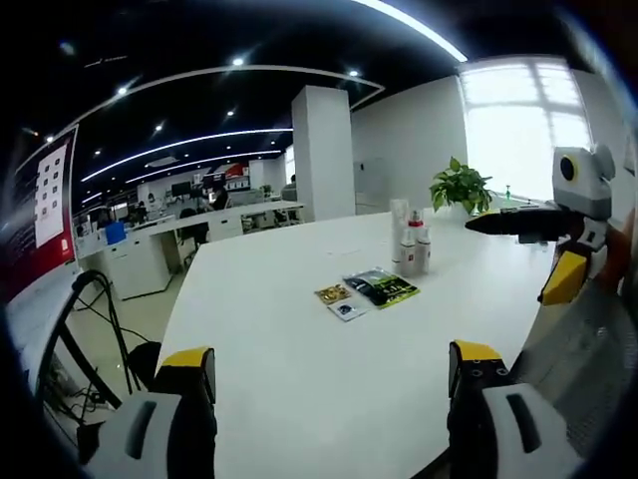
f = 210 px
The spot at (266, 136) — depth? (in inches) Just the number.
189.0
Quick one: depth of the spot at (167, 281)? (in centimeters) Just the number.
213.8
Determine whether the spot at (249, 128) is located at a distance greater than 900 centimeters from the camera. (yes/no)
no
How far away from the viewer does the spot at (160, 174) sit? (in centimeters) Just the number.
431.1
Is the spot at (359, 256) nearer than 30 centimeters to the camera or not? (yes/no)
no
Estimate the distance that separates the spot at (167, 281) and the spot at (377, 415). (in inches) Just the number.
115.0
